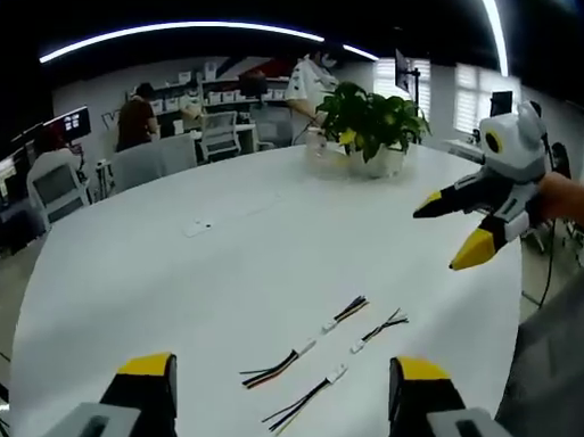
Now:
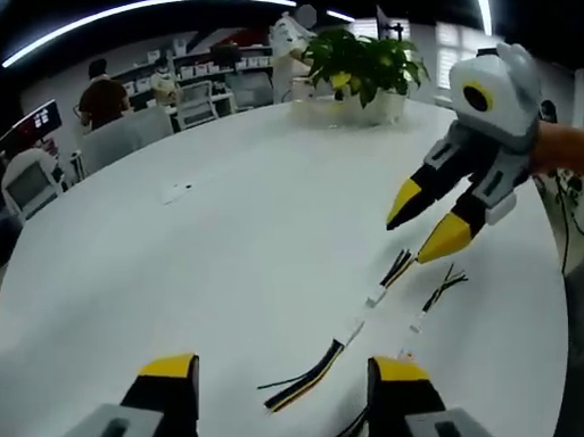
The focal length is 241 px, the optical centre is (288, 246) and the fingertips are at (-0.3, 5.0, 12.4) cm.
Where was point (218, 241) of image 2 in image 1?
[226, 274]
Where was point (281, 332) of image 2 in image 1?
[259, 342]
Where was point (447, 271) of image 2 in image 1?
[392, 314]
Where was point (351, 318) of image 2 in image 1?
[307, 337]
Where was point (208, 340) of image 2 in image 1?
[202, 349]
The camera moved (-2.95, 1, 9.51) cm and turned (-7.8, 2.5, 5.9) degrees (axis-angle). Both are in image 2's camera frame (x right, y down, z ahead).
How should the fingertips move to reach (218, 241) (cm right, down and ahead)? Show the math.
In image 1: (226, 274)
Lens distortion: small
Corrected for the turn = (226, 274) rotated by (7.8, -2.5, -5.9) degrees = (217, 248)
Shift in y = 248 − 241 = 7 px, too small to triangulate
Depth by eye ≈ 26.7 cm
Right of the camera ≈ -8.1 cm
Down from the camera ≈ -0.5 cm
Offset = (right, down, depth) − fingertips = (-8.1, -0.5, 26.7) − (-0.3, 5.0, 12.4) = (-7.8, -5.5, 14.3) cm
Would the fingertips close on that exact spot? no
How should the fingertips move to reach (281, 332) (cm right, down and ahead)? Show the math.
In image 1: (259, 342)
Lens distortion: too large to triangulate
Depth by eye ≈ 17.7 cm
Right of the camera ≈ -0.5 cm
Down from the camera ≈ 6.6 cm
Offset = (right, down, depth) − fingertips = (-0.5, 6.6, 17.7) − (-0.3, 5.0, 12.4) = (-0.2, 1.6, 5.3) cm
Would the fingertips close on that exact spot? no
